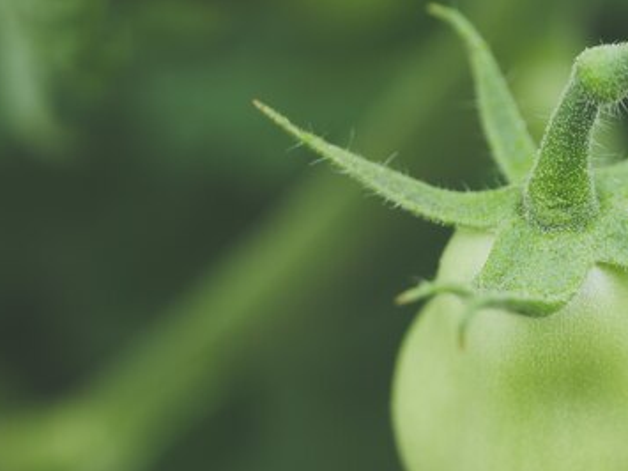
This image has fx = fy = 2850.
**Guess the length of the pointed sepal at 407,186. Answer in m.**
0.021

